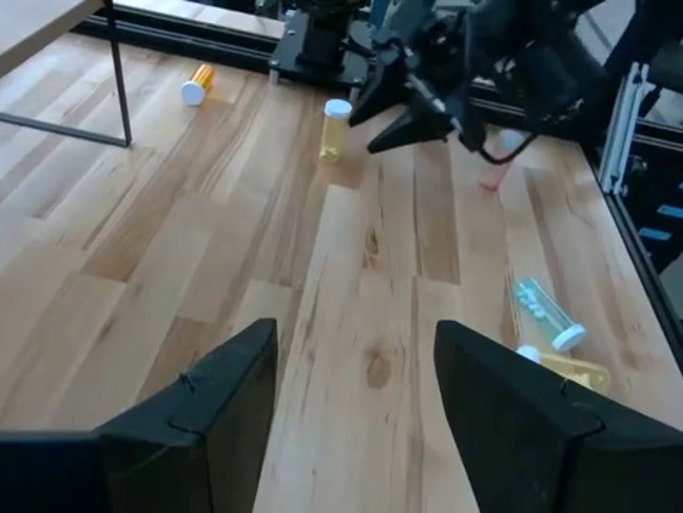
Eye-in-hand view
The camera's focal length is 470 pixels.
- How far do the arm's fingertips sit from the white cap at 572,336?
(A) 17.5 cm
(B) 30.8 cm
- B
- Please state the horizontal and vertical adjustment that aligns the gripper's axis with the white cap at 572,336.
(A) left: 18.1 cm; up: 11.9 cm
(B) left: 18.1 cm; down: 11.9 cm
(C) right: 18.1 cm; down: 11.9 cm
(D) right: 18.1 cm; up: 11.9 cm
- C
